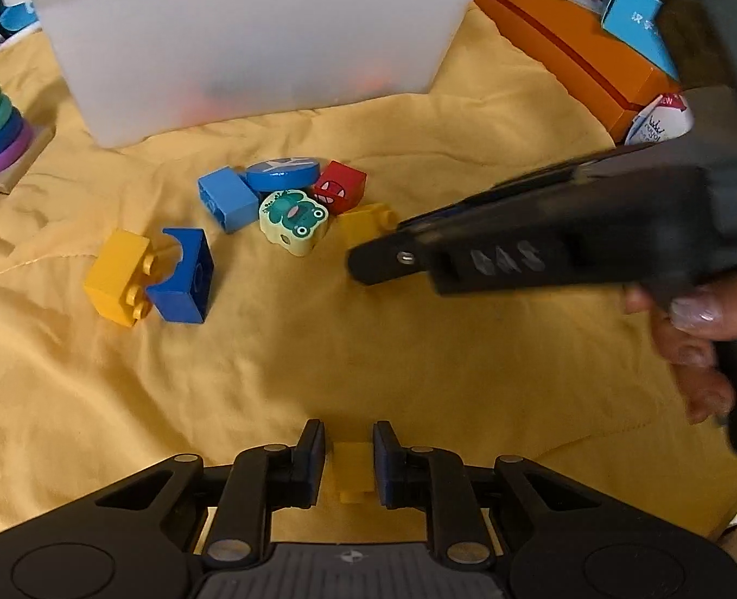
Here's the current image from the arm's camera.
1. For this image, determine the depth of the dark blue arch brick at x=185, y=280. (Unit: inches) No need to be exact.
Depth: 6 inches.
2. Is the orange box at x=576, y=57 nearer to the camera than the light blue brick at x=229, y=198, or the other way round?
The light blue brick is closer.
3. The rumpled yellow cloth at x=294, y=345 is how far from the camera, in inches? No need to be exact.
About 7 inches.
